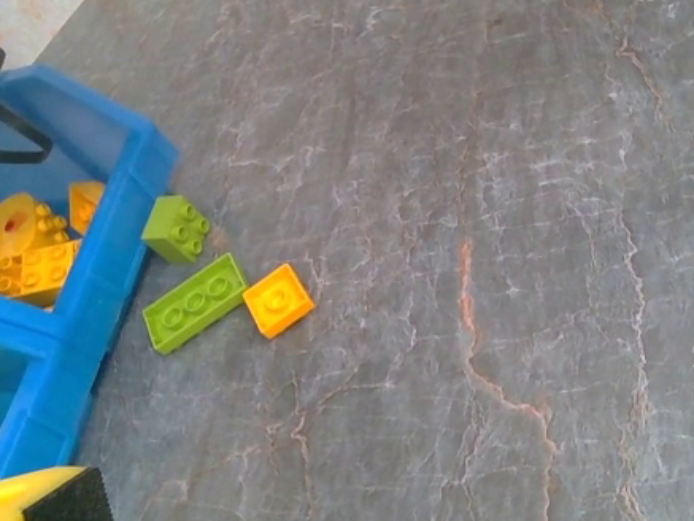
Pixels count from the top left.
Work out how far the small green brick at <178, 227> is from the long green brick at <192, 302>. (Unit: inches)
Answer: Around 1.9 inches.
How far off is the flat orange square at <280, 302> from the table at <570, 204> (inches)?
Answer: Around 6.6 inches.
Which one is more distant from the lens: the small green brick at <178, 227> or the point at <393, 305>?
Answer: The small green brick at <178, 227>.
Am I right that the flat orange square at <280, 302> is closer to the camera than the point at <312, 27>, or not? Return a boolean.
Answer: True
